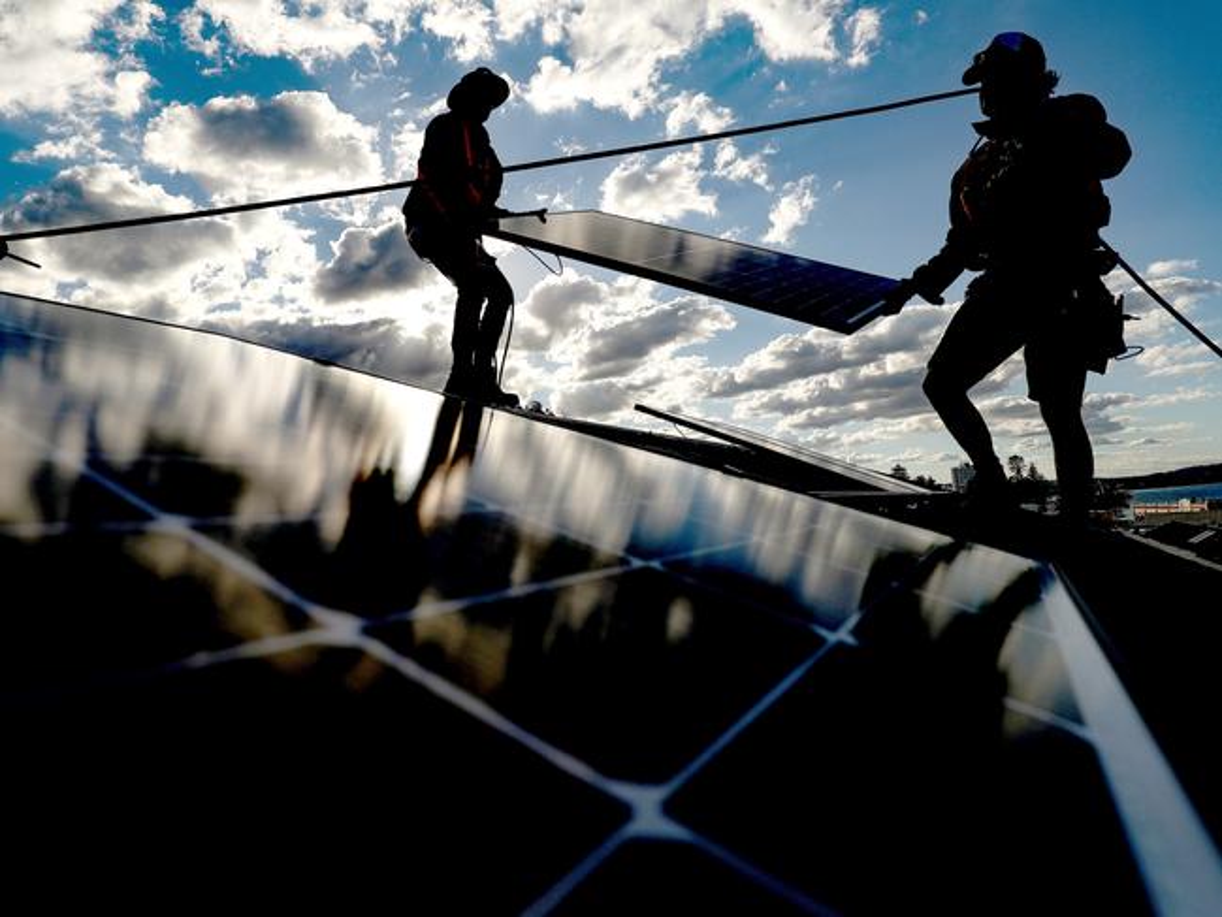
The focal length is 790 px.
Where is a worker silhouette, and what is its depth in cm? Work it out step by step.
Location: (1027, 262)
Edges: (1008, 503), (1030, 36)
Span in pixels = √((1030 − 1008)² + (503 − 36)²) = 468 px
Physical span ≈ 173.0 cm
Distance = focal length × physical span ÷ span in pixels = 790 × 173.0 ÷ 468 = 292.0 cm
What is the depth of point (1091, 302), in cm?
292.1
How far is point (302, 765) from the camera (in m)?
0.86
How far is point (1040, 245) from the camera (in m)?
2.88
